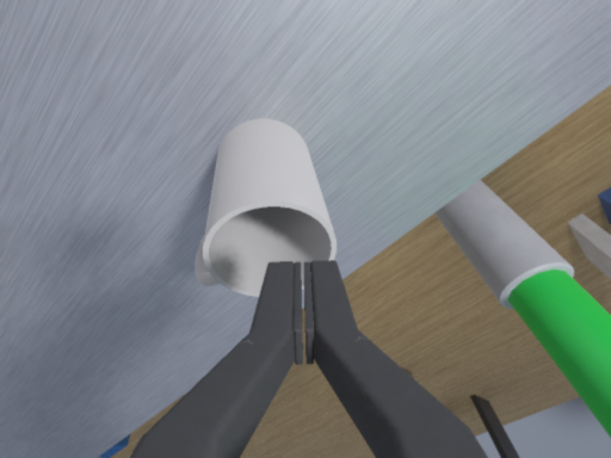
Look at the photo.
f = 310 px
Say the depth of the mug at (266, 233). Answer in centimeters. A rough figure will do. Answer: 24 centimeters
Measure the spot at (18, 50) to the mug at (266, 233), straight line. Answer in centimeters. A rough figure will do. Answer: 18 centimeters
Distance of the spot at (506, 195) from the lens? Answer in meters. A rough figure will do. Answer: 1.29 meters
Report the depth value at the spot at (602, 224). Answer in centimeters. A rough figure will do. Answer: 150 centimeters
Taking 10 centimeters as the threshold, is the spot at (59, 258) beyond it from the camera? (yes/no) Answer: yes
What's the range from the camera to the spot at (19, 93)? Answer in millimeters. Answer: 196 millimeters
